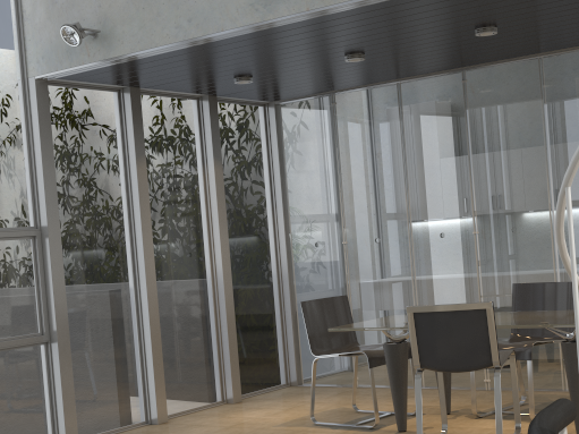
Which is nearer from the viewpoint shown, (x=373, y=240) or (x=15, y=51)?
(x=15, y=51)

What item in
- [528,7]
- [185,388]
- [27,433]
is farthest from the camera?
[185,388]

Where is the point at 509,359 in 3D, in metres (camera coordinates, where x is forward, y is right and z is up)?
(6.45, 1.43, -0.93)

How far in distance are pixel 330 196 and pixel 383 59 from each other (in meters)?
1.88

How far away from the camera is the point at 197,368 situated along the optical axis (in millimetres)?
8625

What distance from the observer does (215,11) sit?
6.33 m

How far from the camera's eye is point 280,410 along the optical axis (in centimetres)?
819

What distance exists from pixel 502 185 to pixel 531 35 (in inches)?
57.9

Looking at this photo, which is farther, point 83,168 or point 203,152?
point 203,152

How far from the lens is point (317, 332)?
7.53 m

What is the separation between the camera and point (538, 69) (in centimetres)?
796

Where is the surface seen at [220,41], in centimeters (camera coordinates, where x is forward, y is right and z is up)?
(657, -44, 113)

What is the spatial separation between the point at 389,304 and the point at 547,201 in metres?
1.75

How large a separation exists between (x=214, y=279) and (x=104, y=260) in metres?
1.24

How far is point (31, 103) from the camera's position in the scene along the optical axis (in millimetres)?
7432

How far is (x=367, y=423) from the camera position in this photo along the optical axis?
7.30 m

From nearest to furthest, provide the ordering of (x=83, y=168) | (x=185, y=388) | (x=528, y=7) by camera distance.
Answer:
(x=528, y=7) < (x=83, y=168) < (x=185, y=388)

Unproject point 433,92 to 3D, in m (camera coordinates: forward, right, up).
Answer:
(8.52, 1.22, 1.06)

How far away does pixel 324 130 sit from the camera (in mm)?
9211

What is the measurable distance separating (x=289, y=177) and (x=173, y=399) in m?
2.41

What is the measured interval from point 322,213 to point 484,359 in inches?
139

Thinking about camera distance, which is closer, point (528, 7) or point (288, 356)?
point (528, 7)

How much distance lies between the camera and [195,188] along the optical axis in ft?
28.8
